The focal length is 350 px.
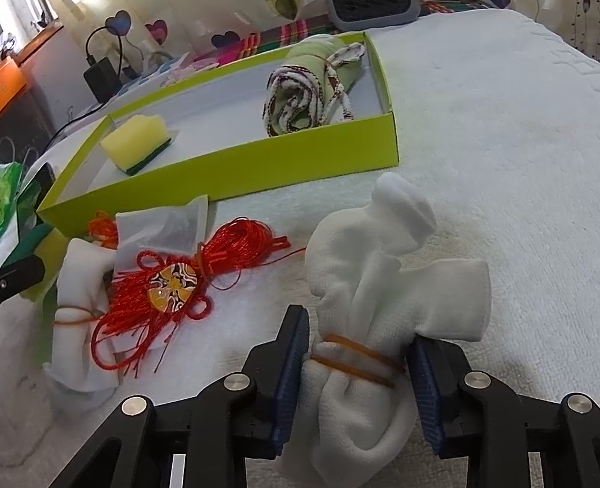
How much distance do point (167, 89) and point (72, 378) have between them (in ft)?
0.874

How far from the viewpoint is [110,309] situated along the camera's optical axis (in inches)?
6.27

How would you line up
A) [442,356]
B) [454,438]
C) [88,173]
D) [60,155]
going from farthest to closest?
1. [60,155]
2. [88,173]
3. [442,356]
4. [454,438]

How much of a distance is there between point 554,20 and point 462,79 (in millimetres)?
455

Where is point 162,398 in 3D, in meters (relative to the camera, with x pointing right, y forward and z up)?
(-0.064, 0.138, -0.069)

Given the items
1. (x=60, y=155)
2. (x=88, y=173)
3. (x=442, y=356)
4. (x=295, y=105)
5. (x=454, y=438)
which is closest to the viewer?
(x=454, y=438)

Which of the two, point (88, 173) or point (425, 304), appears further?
point (88, 173)

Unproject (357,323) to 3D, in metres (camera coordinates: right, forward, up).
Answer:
(0.016, 0.098, -0.023)

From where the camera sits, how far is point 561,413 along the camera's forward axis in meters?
0.056

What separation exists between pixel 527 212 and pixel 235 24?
1.737 ft

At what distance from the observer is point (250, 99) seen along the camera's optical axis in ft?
0.919

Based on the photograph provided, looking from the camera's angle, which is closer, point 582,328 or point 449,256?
point 582,328

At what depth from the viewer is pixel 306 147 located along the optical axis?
0.171m

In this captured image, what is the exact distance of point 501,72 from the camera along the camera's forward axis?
0.214 metres

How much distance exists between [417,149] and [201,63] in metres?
0.380

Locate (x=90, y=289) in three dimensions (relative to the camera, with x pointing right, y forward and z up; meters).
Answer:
(-0.111, 0.158, -0.025)

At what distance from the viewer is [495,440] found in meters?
0.053

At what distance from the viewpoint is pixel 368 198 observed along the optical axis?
171 millimetres

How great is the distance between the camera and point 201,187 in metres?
0.194

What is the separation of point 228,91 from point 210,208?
145 millimetres

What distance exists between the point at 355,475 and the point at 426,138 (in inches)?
6.95

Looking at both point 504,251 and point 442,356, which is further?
point 504,251

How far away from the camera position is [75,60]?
19.50 inches
